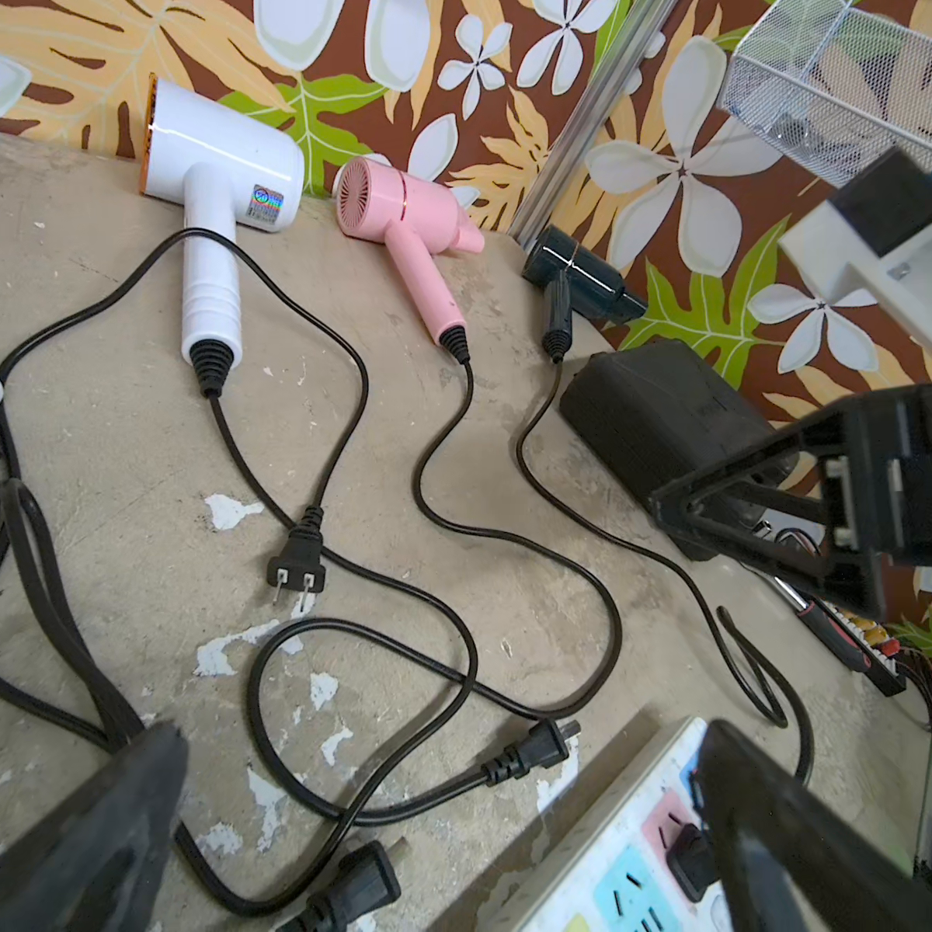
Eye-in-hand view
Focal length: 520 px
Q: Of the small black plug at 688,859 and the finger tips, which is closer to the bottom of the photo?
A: the small black plug at 688,859
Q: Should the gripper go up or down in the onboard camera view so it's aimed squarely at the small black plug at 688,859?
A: down
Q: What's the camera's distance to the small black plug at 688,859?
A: approximately 23.3 cm
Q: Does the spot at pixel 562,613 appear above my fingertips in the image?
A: yes
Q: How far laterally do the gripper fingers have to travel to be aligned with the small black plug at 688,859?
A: 10.8 cm to the right
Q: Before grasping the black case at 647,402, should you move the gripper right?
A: yes
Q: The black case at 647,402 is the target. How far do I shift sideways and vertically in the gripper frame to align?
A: 17.4 cm to the right; 7.6 cm down
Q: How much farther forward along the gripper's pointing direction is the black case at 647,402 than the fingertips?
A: approximately 36.2 cm
